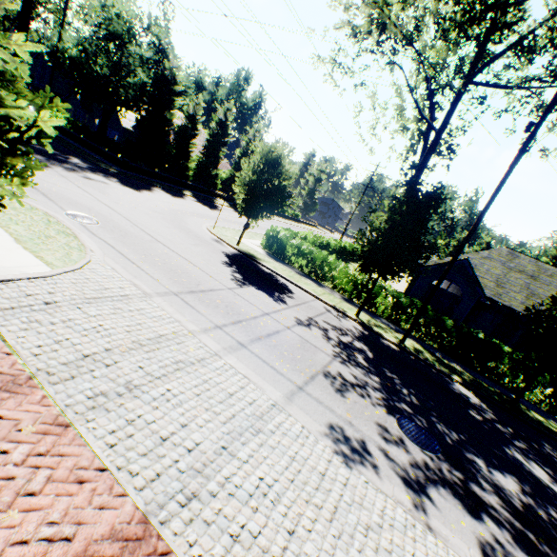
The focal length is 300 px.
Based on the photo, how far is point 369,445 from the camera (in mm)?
6496

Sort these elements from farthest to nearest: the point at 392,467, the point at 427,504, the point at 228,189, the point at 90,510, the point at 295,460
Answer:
the point at 228,189 > the point at 392,467 > the point at 427,504 > the point at 295,460 > the point at 90,510

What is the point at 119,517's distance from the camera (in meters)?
3.34

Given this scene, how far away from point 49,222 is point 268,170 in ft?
34.9

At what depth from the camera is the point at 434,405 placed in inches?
388

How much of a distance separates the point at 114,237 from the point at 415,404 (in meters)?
11.6

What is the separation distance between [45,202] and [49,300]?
7.29m

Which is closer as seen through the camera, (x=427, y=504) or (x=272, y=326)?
(x=427, y=504)

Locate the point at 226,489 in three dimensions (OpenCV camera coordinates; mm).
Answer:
(-724, 2913, 4179)

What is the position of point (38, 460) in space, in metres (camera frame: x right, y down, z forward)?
(-2.77, 2.10, 3.45)

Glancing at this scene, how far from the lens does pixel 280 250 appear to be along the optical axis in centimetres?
2078

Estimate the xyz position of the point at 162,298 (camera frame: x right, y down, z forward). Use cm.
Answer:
(-322, 55, 836)

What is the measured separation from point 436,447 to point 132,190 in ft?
69.5

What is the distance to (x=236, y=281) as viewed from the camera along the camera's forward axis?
1250 cm

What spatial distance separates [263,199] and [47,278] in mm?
11456

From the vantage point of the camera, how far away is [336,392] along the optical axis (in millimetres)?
7870

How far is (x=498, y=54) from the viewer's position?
15.3 meters

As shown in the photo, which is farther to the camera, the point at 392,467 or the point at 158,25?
the point at 158,25

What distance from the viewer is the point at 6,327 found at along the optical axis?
5106mm

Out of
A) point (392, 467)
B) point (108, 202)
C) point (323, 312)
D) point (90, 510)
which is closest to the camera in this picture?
point (90, 510)

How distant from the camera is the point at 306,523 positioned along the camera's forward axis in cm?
423

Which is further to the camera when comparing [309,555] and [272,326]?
[272,326]

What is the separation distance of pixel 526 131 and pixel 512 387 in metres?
11.3
